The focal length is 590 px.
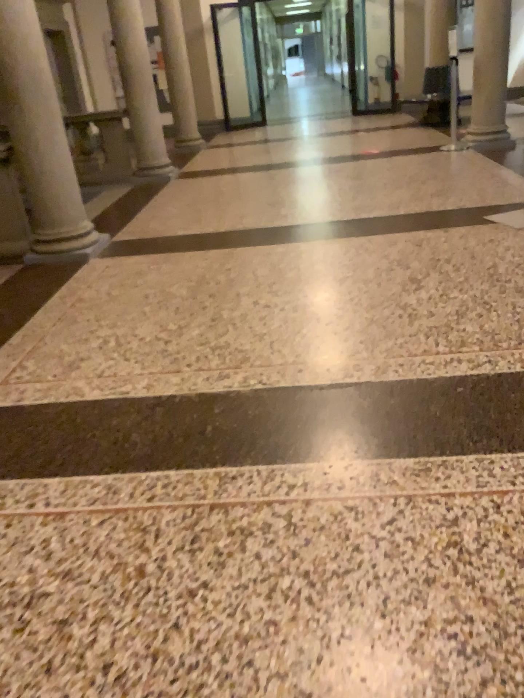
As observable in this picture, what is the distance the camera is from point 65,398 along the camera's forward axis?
2637mm

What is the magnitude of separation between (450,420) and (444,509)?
19.5 inches

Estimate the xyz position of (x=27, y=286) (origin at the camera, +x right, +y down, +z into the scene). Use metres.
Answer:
(-1.69, -0.40, 4.24)

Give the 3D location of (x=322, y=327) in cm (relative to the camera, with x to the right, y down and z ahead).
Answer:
(31, -7, 300)

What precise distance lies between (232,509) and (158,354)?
1238mm

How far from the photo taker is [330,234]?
4555mm

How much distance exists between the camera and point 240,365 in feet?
8.94

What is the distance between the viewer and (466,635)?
1376mm

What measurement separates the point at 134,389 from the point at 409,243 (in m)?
2.42

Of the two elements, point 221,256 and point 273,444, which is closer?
point 273,444

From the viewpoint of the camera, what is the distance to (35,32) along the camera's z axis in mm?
4090

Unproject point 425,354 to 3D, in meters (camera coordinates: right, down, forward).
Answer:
(0.74, 0.06, 2.62)

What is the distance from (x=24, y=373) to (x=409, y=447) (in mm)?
1911

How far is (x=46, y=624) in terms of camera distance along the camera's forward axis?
1.54 m

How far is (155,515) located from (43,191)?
3373mm

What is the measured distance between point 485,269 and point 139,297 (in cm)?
213

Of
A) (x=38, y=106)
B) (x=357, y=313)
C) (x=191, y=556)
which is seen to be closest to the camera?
(x=191, y=556)

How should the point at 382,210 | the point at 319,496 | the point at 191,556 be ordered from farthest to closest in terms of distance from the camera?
1. the point at 382,210
2. the point at 319,496
3. the point at 191,556

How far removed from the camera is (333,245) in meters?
4.31

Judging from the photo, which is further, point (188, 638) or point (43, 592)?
point (43, 592)

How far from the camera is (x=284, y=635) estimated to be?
4.69 feet

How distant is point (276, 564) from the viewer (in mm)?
1638

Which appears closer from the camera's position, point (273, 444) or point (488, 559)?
point (488, 559)
